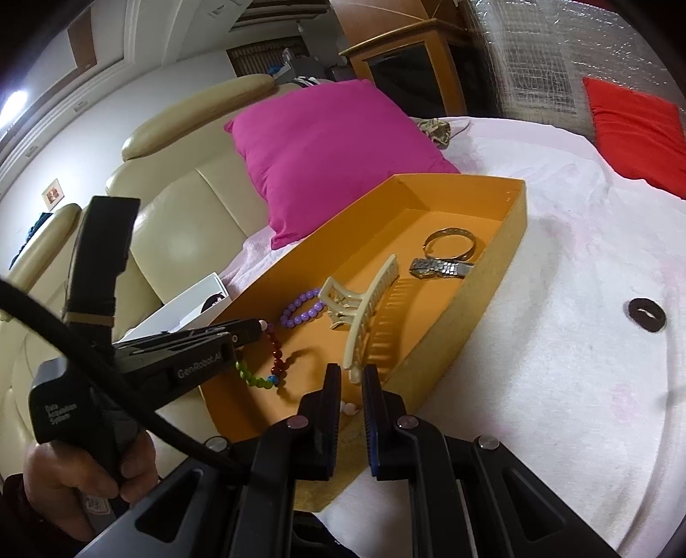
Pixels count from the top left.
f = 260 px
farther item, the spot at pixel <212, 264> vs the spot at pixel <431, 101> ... The spot at pixel <431, 101>.
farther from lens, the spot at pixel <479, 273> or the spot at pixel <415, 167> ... The spot at pixel <415, 167>.
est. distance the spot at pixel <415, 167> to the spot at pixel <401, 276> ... 27.8 cm.
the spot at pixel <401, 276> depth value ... 27.9 cm.
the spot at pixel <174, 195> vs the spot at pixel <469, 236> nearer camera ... The spot at pixel <469, 236>.
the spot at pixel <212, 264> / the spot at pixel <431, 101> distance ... 89.9 cm.
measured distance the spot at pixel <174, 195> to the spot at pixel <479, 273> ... 60.6 cm.
